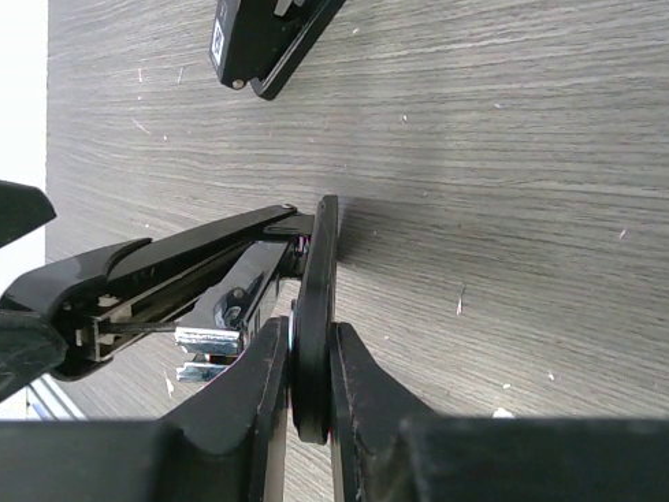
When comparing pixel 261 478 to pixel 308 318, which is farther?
pixel 308 318

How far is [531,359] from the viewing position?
0.654 feet

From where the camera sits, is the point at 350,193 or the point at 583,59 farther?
the point at 350,193

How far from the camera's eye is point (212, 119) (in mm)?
349

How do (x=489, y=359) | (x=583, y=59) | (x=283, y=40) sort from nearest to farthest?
(x=583, y=59), (x=489, y=359), (x=283, y=40)

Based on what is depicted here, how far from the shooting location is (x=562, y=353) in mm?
191

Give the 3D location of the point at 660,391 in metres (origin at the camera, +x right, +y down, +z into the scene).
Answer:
(0.103, 0.044, 0.170)

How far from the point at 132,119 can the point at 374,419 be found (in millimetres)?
418

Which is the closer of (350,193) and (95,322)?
(95,322)

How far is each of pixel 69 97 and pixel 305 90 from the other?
372 millimetres

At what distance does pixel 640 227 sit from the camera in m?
0.173

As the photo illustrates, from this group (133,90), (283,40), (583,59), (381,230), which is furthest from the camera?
(133,90)

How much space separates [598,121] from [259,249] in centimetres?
12.6

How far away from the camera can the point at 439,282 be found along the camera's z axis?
0.228 metres

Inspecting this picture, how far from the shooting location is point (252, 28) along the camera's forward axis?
262mm

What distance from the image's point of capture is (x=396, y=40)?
241mm

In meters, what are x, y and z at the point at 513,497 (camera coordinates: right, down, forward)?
(0.011, 0.014, 0.031)

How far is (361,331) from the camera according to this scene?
0.856 feet

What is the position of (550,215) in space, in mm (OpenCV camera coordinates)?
(77, -13, 193)

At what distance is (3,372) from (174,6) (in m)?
0.330

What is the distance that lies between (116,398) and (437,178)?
1.288 feet

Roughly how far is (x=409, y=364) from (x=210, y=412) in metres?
0.168

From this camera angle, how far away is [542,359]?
19.6cm
